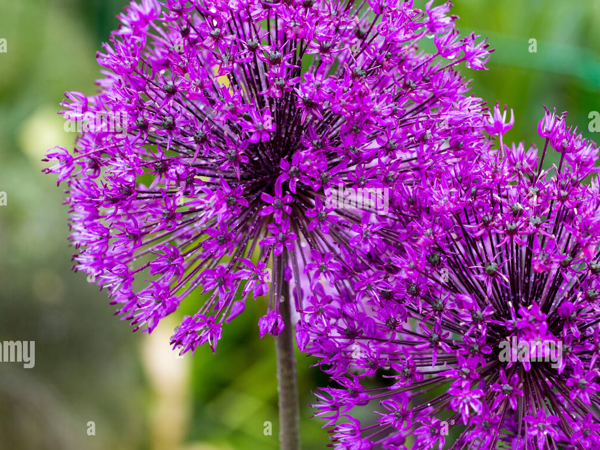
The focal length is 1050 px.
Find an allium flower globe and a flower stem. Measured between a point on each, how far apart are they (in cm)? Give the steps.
Allium flower globe: at (251, 136), depth ≈ 20.4 cm
Flower stem: at (287, 380), depth ≈ 21.6 cm
Difference across the image ≈ 5.0 cm
Depth difference = 21.6 - 20.4 = 1.2 cm
Straight-line distance = √(difference across the image² + depth difference²) = √(5.0² + 1.2²) = 5.1 cm
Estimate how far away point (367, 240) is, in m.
0.204
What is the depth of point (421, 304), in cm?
19.9
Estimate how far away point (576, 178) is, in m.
0.205
